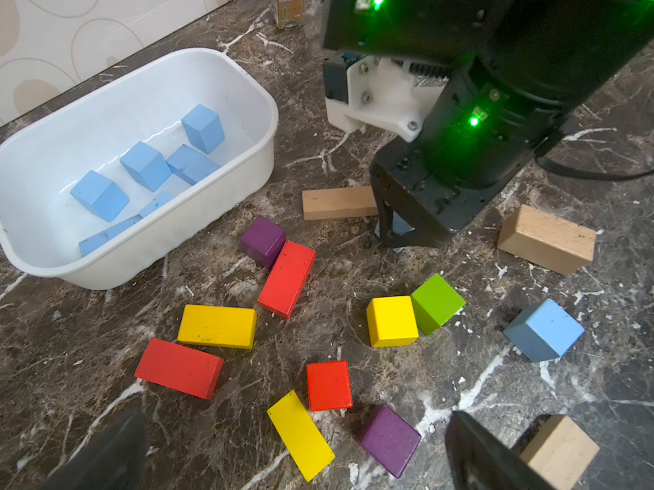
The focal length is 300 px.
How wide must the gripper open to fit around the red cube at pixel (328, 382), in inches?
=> 1.1 in.
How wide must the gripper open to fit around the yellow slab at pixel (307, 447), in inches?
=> 0.9 in.
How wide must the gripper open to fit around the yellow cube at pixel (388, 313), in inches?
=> 1.3 in.
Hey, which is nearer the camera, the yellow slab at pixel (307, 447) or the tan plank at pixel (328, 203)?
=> The yellow slab.
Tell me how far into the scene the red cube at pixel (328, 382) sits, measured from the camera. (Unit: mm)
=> 209 mm.
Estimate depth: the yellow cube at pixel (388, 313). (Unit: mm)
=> 227 mm.
